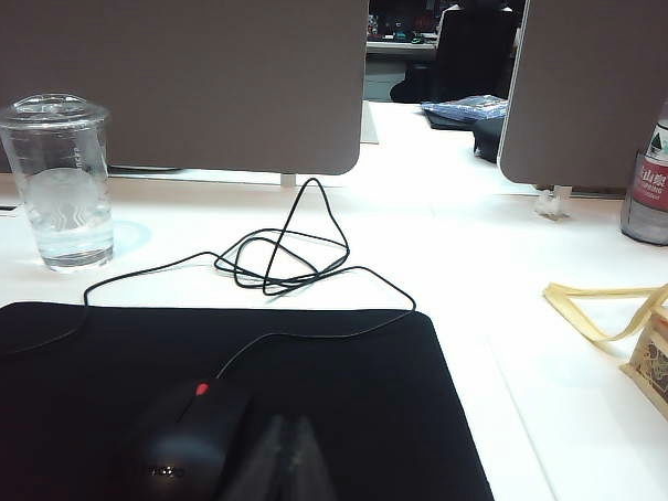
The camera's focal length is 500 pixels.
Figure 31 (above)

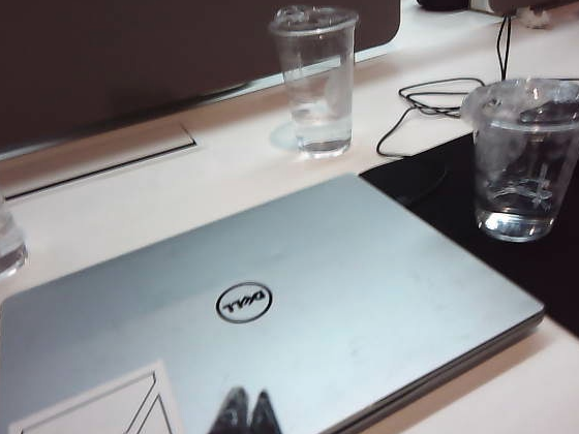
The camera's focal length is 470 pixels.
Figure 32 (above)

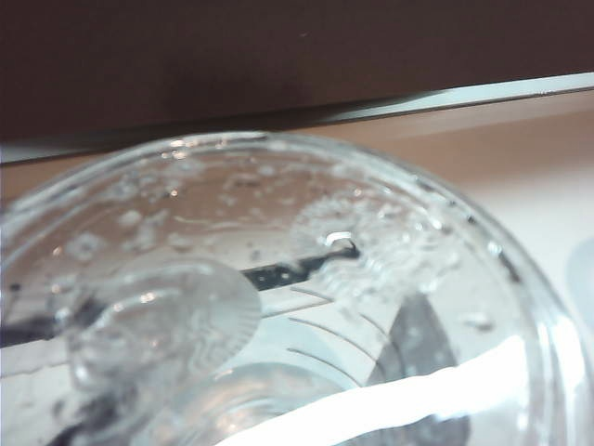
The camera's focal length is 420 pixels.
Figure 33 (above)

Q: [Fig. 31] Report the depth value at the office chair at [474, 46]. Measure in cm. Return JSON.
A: {"answer_cm": 293}
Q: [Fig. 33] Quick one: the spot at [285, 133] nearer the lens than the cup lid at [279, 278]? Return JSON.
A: {"answer": false}
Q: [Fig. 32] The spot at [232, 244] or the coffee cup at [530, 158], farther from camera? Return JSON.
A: {"answer": "spot at [232, 244]"}
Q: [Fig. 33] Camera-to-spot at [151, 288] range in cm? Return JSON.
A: {"answer_cm": 19}
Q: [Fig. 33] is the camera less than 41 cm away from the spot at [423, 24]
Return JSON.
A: {"answer": true}
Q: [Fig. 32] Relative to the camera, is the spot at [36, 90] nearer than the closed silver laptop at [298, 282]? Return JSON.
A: {"answer": false}
